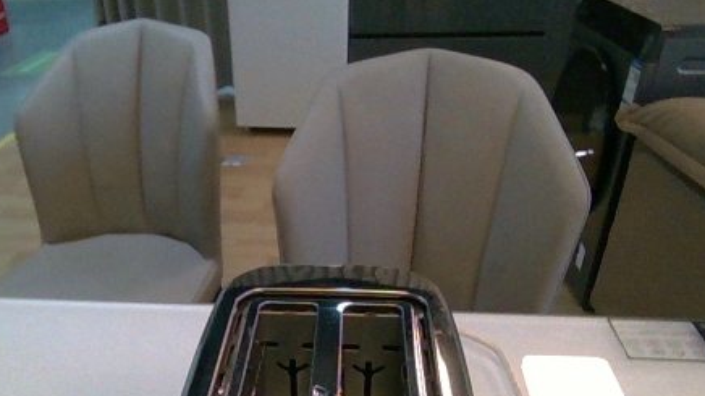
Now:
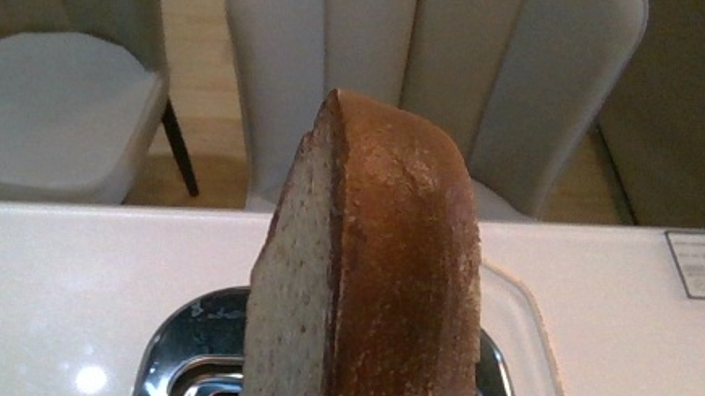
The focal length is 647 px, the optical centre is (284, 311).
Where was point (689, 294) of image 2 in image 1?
[629, 356]
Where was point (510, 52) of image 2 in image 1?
[492, 228]
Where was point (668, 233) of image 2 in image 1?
[610, 319]
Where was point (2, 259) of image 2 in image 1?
[101, 332]
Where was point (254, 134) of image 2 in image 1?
hidden
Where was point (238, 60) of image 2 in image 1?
[280, 232]
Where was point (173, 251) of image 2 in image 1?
hidden
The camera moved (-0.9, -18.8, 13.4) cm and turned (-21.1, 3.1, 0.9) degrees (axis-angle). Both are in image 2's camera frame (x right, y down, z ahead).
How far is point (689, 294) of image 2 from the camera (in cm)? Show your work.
Match in image 1: (629, 356)
Lens distortion: small
Without the rotation = (629, 356) rotated by (21.1, -3.1, -0.9) degrees = (598, 108)
Shift in y = 108 - 294 = -186 px
Pixels from centre = 108 - 311 = -203 px
Depth = (focal length × move down - pixels from centre × move ahead) / shift = (647 × (-18.8) - (-203) × 13.4) / (-186) = (-12163.6 - (-2720.2)) / (-186) = -9443.4 / (-186) = 50.8 cm
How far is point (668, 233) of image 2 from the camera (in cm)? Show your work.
Match in image 1: (610, 319)
Lens distortion: small
Without the rotation = (610, 319) rotated by (21.1, -3.1, -0.9) degrees = (585, 68)
Shift in y = 68 - 233 = -165 px
Pixels from centre = 68 - 311 = -243 px
Depth = (focal length × move down - pixels from centre × move ahead) / shift = (647 × (-18.8) - (-243) × 13.4) / (-165) = (-12163.6 - (-3256.2)) / (-165) = -8907.4 / (-165) = 54.0 cm
